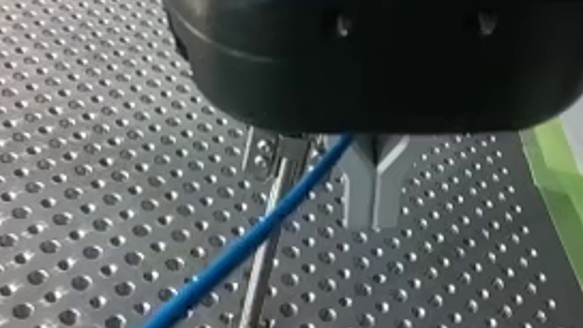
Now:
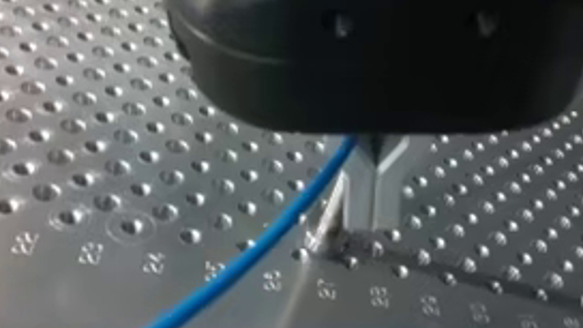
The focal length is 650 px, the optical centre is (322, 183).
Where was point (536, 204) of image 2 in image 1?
[449, 289]
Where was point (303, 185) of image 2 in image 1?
[237, 285]
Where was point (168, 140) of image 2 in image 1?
[127, 252]
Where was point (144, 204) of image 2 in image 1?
[99, 316]
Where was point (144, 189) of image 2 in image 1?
[101, 301]
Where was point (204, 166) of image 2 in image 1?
[154, 275]
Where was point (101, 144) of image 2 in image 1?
[72, 261]
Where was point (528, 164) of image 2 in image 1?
[451, 247]
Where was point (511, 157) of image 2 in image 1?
[436, 241]
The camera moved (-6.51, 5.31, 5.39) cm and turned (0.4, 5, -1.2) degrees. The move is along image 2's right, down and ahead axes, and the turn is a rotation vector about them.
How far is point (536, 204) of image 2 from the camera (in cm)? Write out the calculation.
In image 1: (449, 289)
Lens distortion: small
Corrected for the turn = (449, 289) rotated by (-0.4, -5, 1.2) degrees = (389, 294)
Shift in x = 389 - 536 = -147 px
Pixels from centre = 389 - 322 = 67 px
Depth = (focal length * move right - pixels from centre * move ahead) / shift = (650 * (-6.51) - 67 * 5.39) / (-147) = (-4231.5 - 361.13) / (-147) = -4592.63 / (-147) = 31.2 cm
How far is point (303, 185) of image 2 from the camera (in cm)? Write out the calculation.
In image 1: (237, 285)
Lens distortion: small
Corrected for the turn = (237, 285) rotated by (-0.4, -5, 1.2) degrees = (176, 289)
Shift in x = 176 - 303 = -127 px
Pixels from centre = 176 - 322 = -146 px
Depth = (focal length * move right - pixels from centre * move ahead) / shift = (650 * (-6.51) - (-146) * 5.39) / (-127) = (-4231.5 - (-786.94)) / (-127) = -3444.56 / (-127) = 27.1 cm
